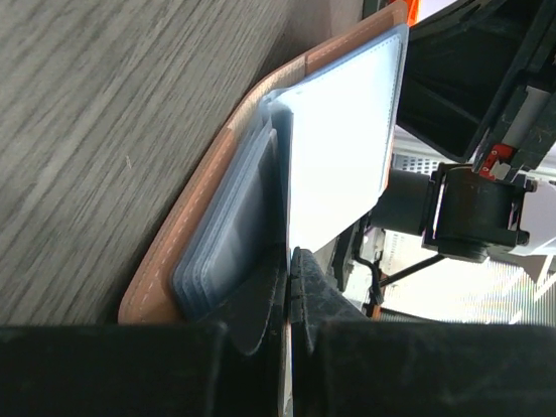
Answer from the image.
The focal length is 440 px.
pixel <469, 156> further than 100 mm from cam
1) Yes
2) No
1
checking depth order, pixel <255, 279> or pixel <372, 151> nearer the camera?
1) pixel <372, 151>
2) pixel <255, 279>
2
Looking at this photo, is pixel <98, 72> or pixel <304, 6> farther from where the picture was taken?
1) pixel <98, 72>
2) pixel <304, 6>
2
For this image, determine the depth of pixel <383, 55>.
1) 161 mm
2) 277 mm
3) 476 mm
1
I need to know if pixel <450, 303> is closer than 7900 mm to the camera.
1) No
2) Yes
2
What's the straight distance from pixel <383, 55> over to pixel <304, 6>?
1) 109 mm
2) 20 mm
3) 36 mm
4) 62 mm
3
Tell me the distance between pixel <469, 156> and pixel <450, 303>.
1) 4314 mm
2) 2337 mm
1
How far is pixel <255, 279> to pixel <372, 151>?
1) 108 mm
2) 52 mm
1
